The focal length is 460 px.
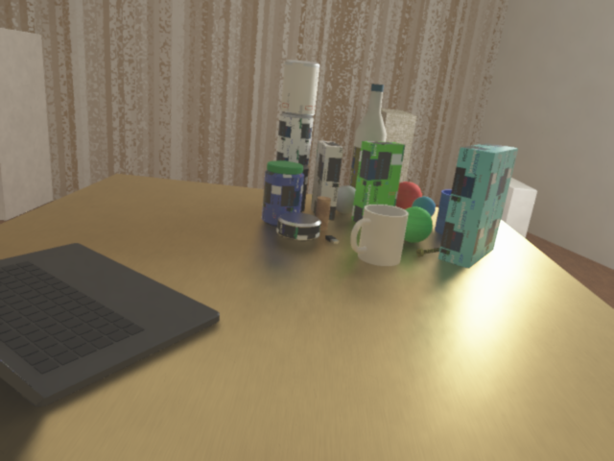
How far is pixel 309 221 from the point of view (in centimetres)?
89.7

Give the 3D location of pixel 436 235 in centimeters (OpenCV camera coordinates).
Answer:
(28.4, 1.2, 101.1)

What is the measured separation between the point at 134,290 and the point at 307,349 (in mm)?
243

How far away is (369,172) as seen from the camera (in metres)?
0.999

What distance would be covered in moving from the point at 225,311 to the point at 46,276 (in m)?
0.246

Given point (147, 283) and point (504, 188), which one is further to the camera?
point (504, 188)

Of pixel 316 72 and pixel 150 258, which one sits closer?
pixel 150 258

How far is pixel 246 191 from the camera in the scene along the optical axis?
4.001 feet

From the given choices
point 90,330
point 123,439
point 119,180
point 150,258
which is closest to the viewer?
point 123,439

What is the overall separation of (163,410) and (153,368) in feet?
0.217

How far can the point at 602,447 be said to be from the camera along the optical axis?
427 millimetres

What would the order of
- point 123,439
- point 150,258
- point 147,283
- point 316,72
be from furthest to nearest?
point 316,72
point 150,258
point 147,283
point 123,439

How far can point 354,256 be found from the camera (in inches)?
32.93

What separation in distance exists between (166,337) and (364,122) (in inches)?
30.76

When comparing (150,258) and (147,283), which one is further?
(150,258)

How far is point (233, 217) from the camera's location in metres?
0.991

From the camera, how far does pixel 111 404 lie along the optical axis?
41.6cm

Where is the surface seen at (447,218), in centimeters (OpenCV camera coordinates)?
(25.6, -2.2, 84.2)

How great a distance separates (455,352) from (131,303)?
1.310 feet

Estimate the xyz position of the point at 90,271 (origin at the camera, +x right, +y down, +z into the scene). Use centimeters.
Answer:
(-30.1, 5.7, 64.5)

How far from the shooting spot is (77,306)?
0.548 m

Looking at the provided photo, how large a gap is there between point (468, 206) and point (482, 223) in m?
0.040

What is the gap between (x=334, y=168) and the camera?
100.6 cm
